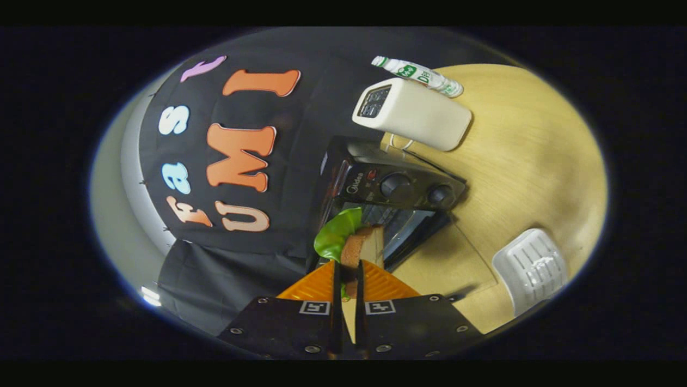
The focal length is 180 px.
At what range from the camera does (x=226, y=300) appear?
73.7 cm

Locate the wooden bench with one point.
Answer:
[529, 161]

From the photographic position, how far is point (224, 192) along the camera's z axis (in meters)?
0.614

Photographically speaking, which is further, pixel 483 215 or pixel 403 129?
pixel 403 129

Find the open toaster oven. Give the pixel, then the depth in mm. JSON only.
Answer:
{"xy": [393, 188], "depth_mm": 192}

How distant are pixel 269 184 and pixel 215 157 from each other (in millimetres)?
246

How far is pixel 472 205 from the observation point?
209 mm

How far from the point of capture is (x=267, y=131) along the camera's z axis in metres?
0.508

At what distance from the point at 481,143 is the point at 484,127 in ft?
0.108

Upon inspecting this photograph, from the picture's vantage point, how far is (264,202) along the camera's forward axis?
2.230ft

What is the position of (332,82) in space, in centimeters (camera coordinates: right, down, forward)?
(-3.8, -39.7, 45.2)

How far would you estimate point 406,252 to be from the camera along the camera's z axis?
1.056ft

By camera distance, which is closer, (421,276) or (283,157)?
(421,276)

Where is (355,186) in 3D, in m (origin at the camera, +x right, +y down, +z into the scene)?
(0.014, -0.009, 0.197)

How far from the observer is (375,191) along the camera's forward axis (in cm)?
20.3

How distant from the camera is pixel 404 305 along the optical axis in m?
0.065

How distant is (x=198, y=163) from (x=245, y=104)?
0.318m

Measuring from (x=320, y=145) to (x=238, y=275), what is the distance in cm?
95.6
